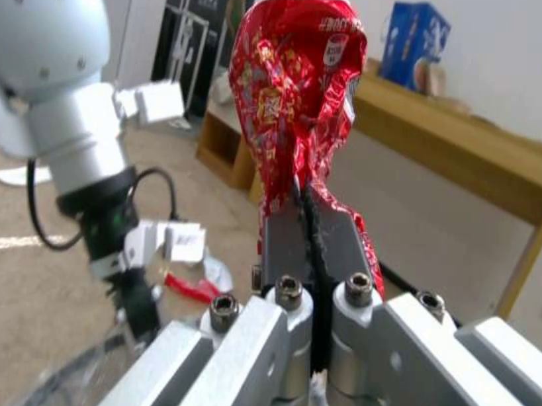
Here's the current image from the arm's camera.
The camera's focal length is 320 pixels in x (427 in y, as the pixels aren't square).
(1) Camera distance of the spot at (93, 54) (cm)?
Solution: Depth: 27.1 cm.
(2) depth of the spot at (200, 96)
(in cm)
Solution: The camera is 325.4 cm from the spot at (200, 96).
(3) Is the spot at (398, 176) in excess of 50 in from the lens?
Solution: yep
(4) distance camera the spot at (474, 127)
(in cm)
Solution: Somewhere near 132.6 cm.
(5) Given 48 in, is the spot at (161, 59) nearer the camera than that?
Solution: nope
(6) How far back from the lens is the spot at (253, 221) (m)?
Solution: Estimated at 1.821 m.
